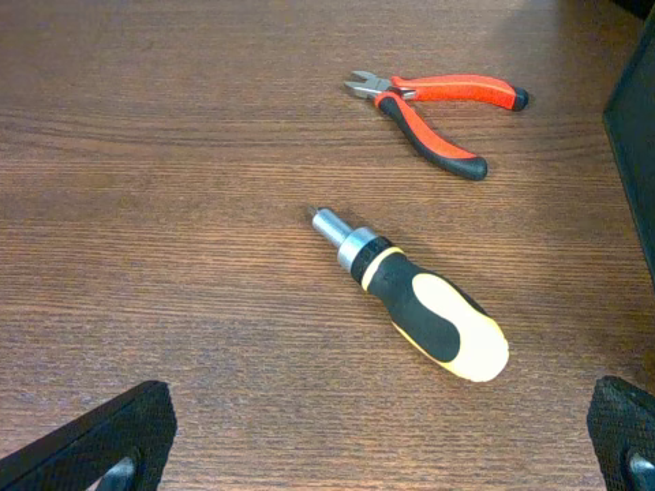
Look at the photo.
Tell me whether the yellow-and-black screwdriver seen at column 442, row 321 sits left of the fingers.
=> nope
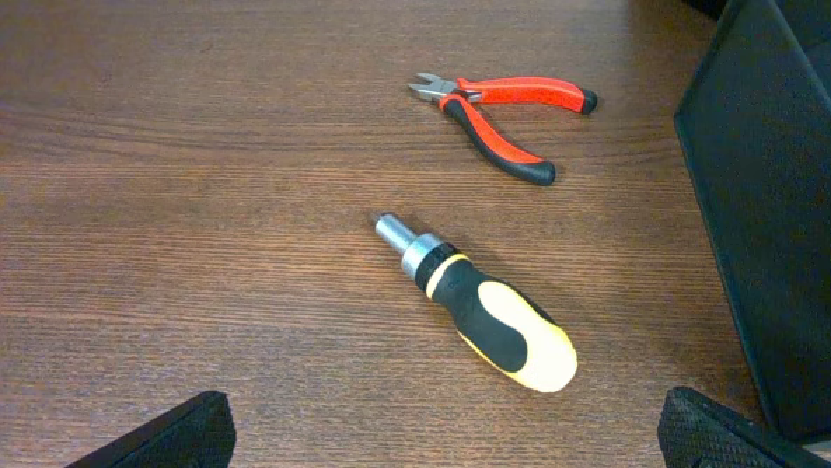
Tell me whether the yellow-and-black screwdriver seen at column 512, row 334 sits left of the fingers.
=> nope
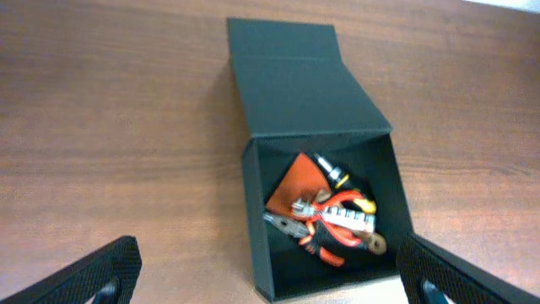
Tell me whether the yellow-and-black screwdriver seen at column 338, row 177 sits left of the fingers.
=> nope
